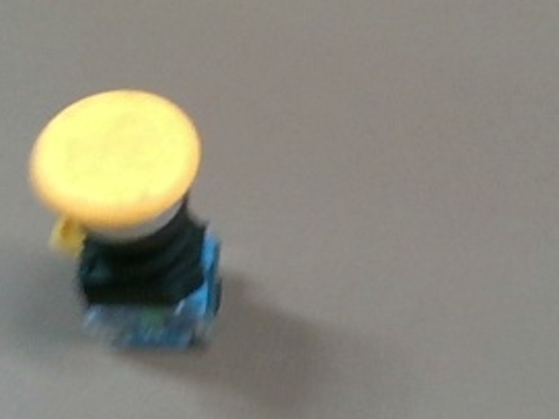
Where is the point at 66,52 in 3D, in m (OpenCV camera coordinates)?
(-0.081, -0.060, 0.306)

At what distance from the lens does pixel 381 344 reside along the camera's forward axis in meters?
0.232

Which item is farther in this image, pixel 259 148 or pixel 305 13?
pixel 305 13

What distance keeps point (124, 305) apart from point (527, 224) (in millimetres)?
132

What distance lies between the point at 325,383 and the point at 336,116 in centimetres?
10.3

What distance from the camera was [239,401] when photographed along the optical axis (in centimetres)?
22.2

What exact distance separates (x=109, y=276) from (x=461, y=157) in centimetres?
13.3

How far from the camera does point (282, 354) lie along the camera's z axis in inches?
9.09

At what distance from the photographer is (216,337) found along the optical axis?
0.234 metres

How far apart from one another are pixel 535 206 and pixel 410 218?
42 millimetres

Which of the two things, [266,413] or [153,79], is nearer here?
[266,413]

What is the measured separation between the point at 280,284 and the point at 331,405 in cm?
4.2

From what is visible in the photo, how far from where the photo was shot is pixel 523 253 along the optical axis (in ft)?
0.823

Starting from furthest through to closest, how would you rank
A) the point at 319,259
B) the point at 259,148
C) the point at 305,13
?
the point at 305,13 → the point at 259,148 → the point at 319,259

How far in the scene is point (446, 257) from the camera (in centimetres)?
25.0

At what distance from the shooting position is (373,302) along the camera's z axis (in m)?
0.241

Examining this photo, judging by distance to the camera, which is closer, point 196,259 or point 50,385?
point 196,259

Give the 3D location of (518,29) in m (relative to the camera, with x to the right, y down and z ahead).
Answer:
(0.094, -0.071, 0.313)

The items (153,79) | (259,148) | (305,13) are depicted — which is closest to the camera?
(259,148)

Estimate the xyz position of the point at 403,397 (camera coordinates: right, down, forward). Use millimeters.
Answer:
(35, 53, 223)

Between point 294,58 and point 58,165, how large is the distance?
0.478ft

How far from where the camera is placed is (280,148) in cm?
27.7

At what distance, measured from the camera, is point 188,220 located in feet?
0.653
